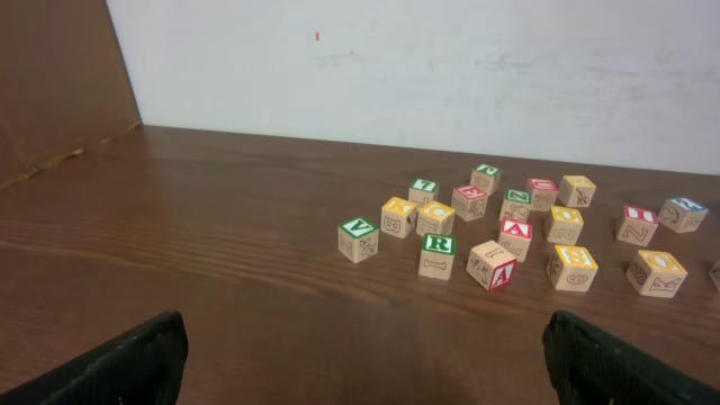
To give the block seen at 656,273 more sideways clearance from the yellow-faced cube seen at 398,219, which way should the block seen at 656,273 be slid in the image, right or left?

right

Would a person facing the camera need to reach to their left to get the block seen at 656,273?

yes

